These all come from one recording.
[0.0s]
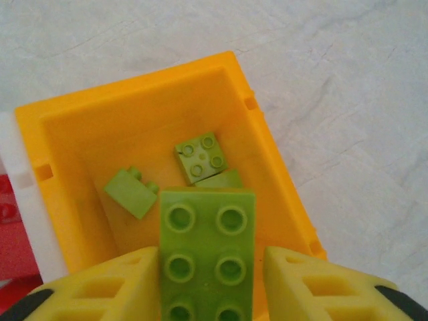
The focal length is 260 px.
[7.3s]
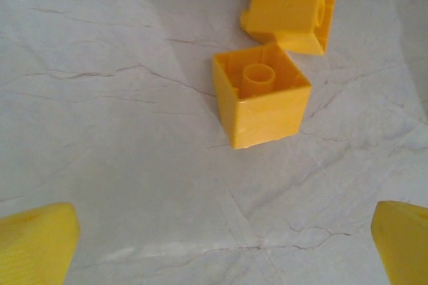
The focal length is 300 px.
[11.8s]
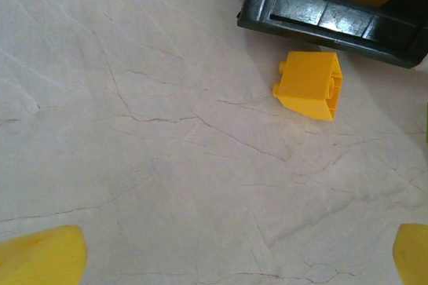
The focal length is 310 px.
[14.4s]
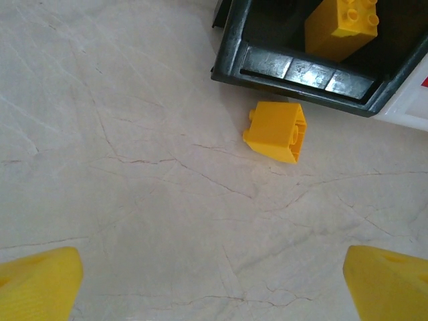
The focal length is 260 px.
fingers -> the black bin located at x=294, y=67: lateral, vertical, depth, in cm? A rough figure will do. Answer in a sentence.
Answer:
For the jaws to reach the black bin located at x=294, y=67, they need to travel 5 cm to the right, 5 cm up and 10 cm forward.
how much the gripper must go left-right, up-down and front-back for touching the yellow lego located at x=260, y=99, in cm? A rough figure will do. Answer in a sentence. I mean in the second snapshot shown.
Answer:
The displacement from the fingertips to the yellow lego located at x=260, y=99 in the end-effector frame is 1 cm to the right, 3 cm up and 3 cm forward.
